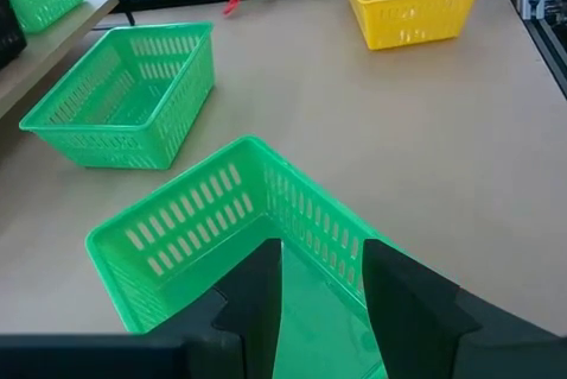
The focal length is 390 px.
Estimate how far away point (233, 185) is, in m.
0.241
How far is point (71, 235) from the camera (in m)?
0.292
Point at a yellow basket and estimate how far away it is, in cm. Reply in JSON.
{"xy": [409, 4], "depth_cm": 37.2}
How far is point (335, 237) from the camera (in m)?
0.201
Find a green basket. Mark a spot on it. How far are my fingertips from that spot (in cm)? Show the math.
Where the fingertips would meet: pixel (323, 255), depth ~ 11.0 cm
Green basket: pixel (159, 52), depth ~ 39.5 cm
Forward = object depth - fingertip depth = 39.5 - 11.0 = 28.5 cm
Right of the fingertips ~ -14.3 cm
Down from the fingertips ~ -15.8 cm
Total distance = sqrt(forward**2 + right**2 + down**2) = sqrt(28.5**2 + (-14.3)**2 + (-15.8)**2) = 35.6 cm
